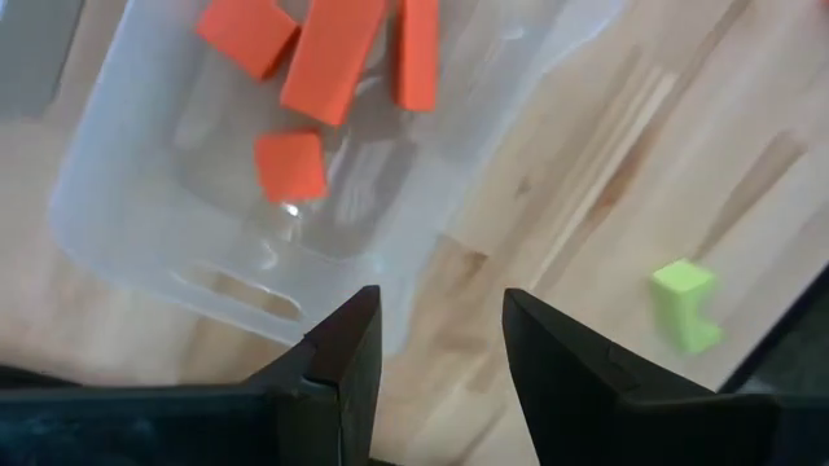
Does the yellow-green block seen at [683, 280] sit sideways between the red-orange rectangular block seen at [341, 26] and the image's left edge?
no
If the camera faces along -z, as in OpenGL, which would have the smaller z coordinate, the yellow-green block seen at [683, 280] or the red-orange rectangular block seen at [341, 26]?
the yellow-green block
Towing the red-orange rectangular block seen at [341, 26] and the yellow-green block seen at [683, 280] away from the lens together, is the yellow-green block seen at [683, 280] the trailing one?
no
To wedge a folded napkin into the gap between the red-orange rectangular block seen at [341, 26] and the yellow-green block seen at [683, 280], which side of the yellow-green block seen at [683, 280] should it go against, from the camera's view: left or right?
left
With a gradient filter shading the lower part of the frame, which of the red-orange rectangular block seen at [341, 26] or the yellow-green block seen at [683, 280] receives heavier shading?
the yellow-green block
